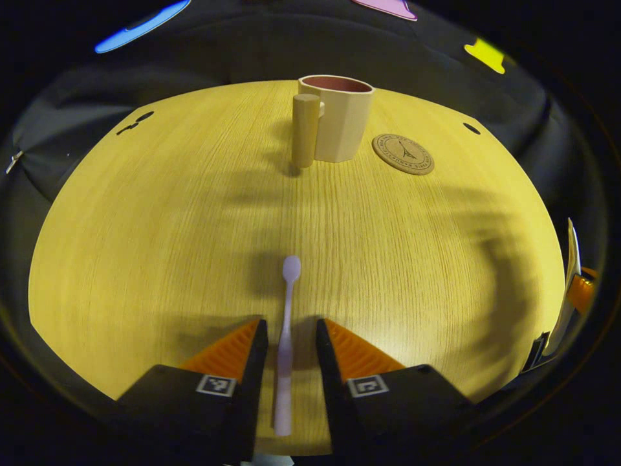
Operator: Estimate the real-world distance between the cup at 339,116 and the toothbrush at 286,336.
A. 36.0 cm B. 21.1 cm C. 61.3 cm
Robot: B
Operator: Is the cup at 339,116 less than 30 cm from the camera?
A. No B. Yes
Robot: B
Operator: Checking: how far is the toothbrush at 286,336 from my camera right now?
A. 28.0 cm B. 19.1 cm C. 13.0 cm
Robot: C
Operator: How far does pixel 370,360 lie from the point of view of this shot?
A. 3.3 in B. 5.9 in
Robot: A
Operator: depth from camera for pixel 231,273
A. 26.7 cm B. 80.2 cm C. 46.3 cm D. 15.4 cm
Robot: D
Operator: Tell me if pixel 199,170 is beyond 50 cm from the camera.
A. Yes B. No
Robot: B
